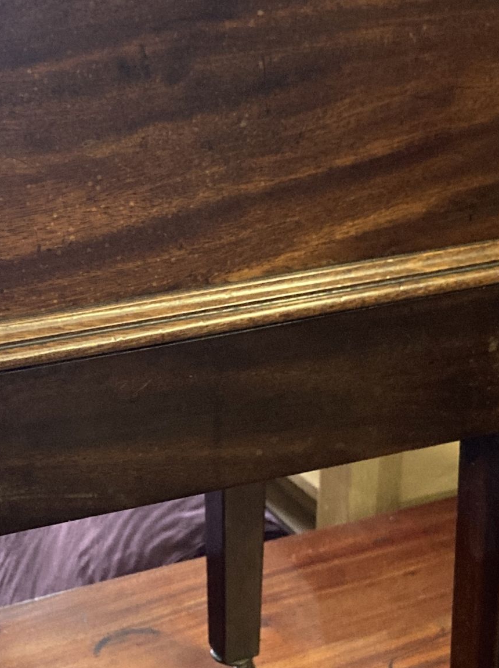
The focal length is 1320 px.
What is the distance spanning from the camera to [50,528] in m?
1.76

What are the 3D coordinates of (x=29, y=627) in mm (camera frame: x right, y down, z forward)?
(-220, 293, 1288)

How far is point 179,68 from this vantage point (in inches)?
25.5

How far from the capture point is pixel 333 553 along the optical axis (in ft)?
4.68

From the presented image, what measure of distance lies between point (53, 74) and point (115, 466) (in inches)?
8.0

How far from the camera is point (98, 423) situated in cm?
67

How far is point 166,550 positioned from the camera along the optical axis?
1.57 meters

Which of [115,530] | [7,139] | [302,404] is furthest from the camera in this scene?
[115,530]

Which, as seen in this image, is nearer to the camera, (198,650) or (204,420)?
(204,420)

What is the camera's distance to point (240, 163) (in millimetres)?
676

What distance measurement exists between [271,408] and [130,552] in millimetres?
891

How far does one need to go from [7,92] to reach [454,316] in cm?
29

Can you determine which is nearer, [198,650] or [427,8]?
[427,8]

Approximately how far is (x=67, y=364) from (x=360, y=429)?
0.19m

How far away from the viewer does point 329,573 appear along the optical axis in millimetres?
1391

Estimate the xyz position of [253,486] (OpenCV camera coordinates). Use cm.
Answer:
(0, 14, 123)

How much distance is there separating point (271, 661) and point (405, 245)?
2.10 feet

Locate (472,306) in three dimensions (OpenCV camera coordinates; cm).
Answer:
(13, -1, 76)

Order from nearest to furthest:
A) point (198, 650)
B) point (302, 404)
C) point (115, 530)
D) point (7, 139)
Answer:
point (7, 139)
point (302, 404)
point (198, 650)
point (115, 530)

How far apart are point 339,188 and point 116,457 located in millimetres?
184

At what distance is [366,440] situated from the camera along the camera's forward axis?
76 centimetres

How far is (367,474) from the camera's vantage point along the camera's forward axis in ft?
5.09

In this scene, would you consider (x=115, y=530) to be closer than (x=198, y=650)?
No
